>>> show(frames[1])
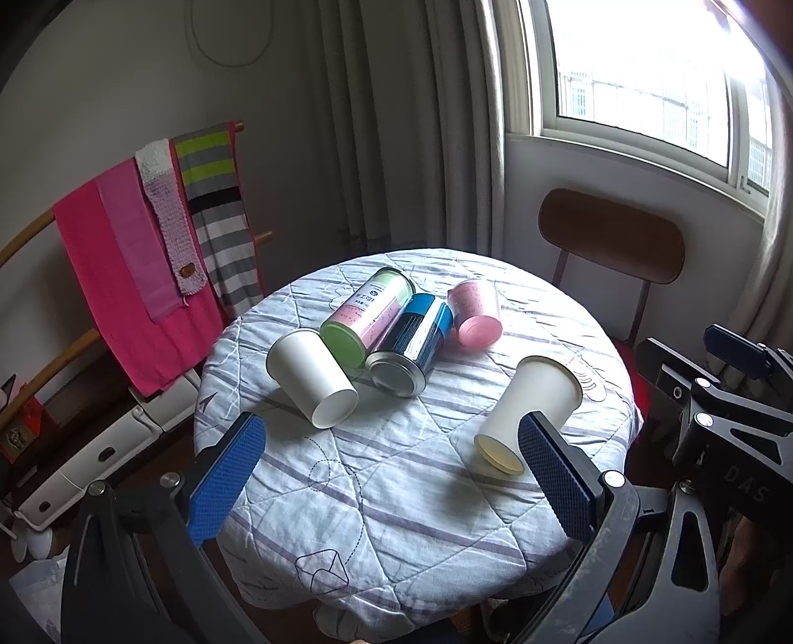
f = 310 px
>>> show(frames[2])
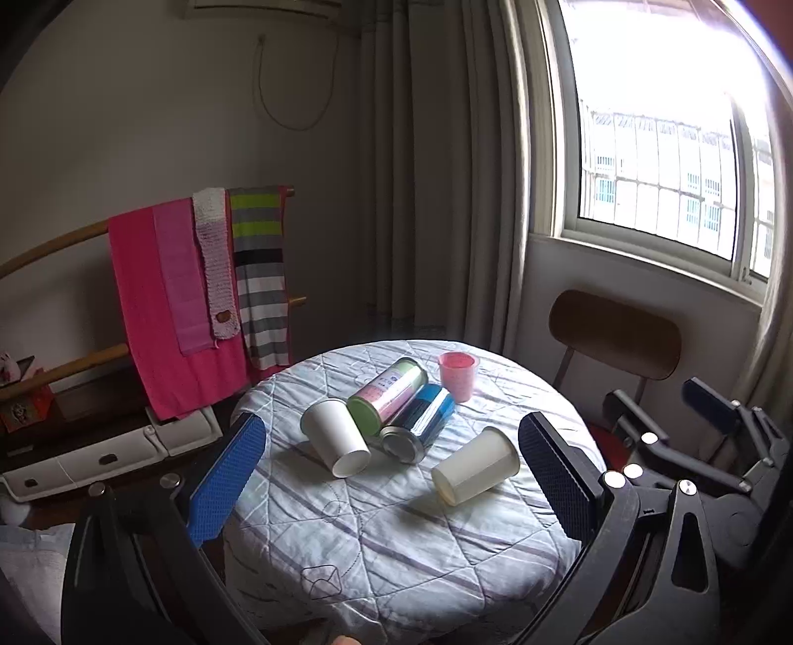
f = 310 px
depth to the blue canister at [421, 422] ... 373 mm
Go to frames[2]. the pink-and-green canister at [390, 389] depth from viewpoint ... 434 mm
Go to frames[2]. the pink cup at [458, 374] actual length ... 91 mm
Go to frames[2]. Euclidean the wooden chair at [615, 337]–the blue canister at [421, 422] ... 721 mm
